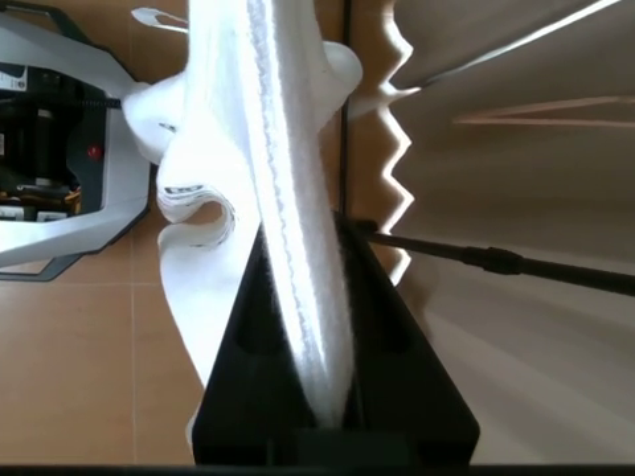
the depth at pixel 393,144?
about 1441mm
How far is pixel 599,212 from where the picture was taken?
about 772mm
From this vantage point, how far off is pixel 531,336?
about 934mm
distance from camera to pixel 21,389?
about 1128mm
Can you tell how far pixel 50,321 is from the camera?
about 1136mm
Pixel 610,213 further away than pixel 148,239? (Y/N)
N
I'd like to know the distance between pixel 531,336 and pixel 610,213.
about 311mm
